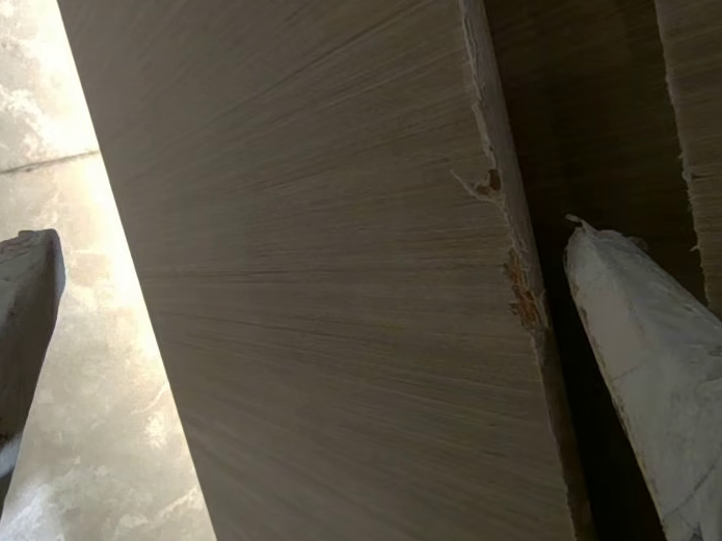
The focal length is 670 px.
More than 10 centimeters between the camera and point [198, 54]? yes
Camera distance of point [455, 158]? 13.7 centimeters
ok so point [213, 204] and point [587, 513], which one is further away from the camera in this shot point [213, 204]
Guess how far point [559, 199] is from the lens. 14.3 centimeters
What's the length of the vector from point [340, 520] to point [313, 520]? 2.0 centimeters
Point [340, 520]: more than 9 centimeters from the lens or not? yes
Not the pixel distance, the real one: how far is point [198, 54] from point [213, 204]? 4.7 centimeters
